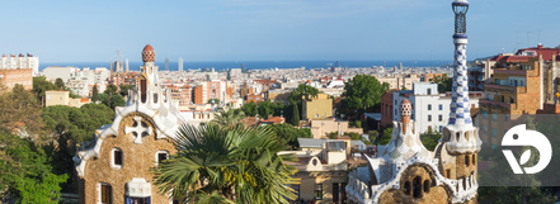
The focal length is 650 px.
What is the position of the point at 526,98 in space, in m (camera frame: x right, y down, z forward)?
(21.60, -0.34, 57.06)

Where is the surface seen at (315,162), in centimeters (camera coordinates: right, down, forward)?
(198, 341, 3632)

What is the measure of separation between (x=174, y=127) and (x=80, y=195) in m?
6.10

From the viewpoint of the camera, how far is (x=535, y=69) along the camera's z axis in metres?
57.9

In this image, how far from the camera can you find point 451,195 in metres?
24.6

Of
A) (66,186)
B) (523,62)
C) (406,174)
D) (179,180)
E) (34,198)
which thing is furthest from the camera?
(523,62)

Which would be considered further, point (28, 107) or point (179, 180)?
point (28, 107)

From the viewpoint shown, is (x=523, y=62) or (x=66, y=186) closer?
(x=66, y=186)

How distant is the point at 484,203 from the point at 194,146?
22.5 m

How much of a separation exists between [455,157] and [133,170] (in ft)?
42.3

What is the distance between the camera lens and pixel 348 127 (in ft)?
245

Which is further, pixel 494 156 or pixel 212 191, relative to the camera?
pixel 494 156

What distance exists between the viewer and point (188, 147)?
1424 cm

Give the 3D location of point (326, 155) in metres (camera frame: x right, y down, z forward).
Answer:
(2.73, 3.10, 37.79)

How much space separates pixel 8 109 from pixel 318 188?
16731 millimetres

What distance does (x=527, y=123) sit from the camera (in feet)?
145

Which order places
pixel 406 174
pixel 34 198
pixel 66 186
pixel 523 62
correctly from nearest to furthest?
pixel 406 174, pixel 34 198, pixel 66 186, pixel 523 62

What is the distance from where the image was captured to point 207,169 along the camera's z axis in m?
13.7

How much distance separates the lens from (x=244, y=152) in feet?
46.8

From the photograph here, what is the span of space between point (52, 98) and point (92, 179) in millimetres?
51776

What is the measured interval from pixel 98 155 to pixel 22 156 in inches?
237

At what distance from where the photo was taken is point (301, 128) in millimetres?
63880

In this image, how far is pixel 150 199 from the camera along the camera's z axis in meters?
26.6
